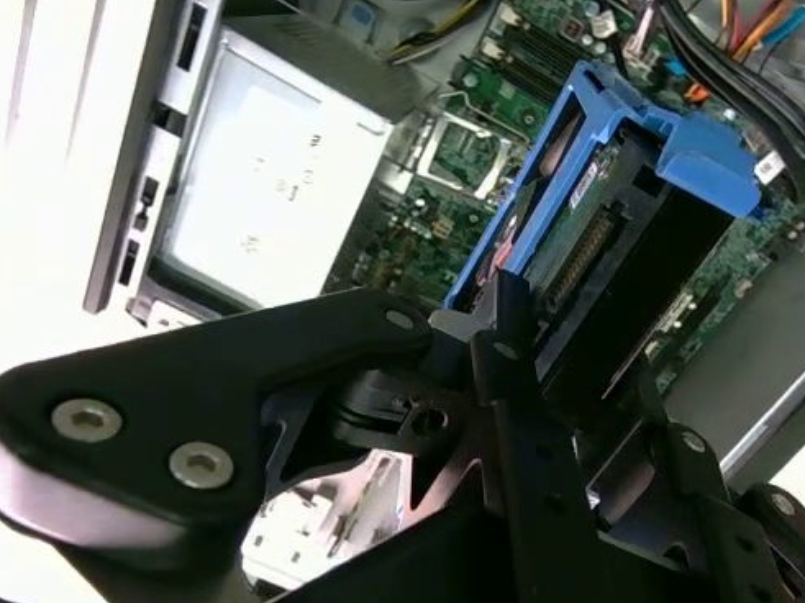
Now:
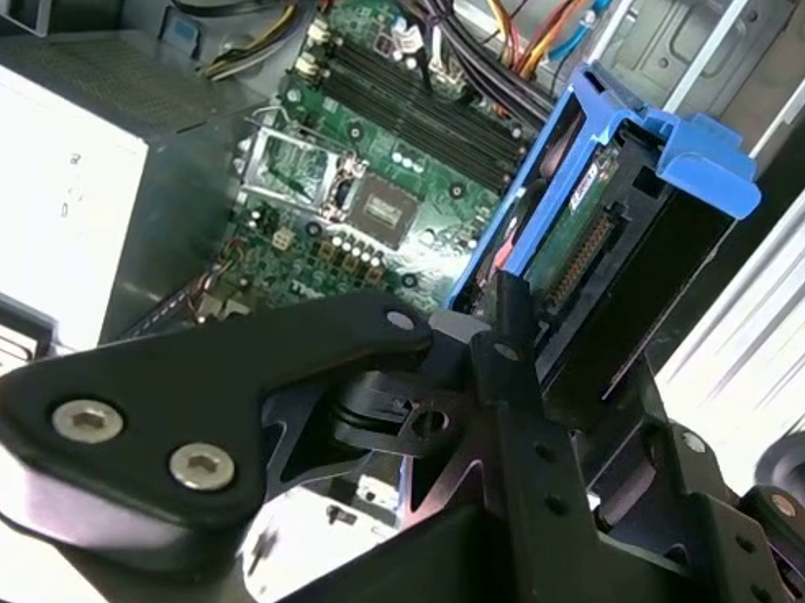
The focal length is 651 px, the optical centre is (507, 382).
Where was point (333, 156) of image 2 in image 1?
[506, 142]
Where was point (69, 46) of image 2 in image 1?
[285, 27]
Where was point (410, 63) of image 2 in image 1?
[599, 48]
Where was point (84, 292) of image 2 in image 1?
[297, 278]
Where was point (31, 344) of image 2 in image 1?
hidden
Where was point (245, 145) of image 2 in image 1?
[425, 130]
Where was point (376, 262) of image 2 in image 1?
hidden
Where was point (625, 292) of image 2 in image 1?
moved
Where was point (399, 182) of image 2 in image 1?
hidden
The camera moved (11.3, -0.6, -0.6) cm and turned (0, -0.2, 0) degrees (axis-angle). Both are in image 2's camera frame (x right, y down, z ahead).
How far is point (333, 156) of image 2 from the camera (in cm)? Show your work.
Same point in image 1: (506, 142)
Lens distortion: small
Corrected for the turn = (506, 142) rotated by (0, 0.2, 0) degrees = (508, 142)
Parallax in x = 508 - 333 = 175 px
Pixels from centre = 508 - 507 = 1 px
Depth = (focal length · move right - pixels from centre · move ahead) / parallax = (651 · 11.3 - 1 · (-0.6)) / 175 = (7356.3 - (-0.6)) / 175 = 7356.9 / 175 = 42.0 cm
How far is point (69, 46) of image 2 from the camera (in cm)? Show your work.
Same point in image 1: (285, 27)
Lens distortion: small
Corrected for the turn = (285, 27) rotated by (0, 0.2, 0) degrees = (288, 27)
Parallax in x = 288 - 69 = 219 px
Pixels from centre = 288 - 507 = -219 px
Depth = (focal length · move right - pixels from centre · move ahead) / parallax = (651 · 11.3 - (-219) · (-0.6)) / 219 = (7356.3 - 131.4) / 219 = 7224.9 / 219 = 33.0 cm
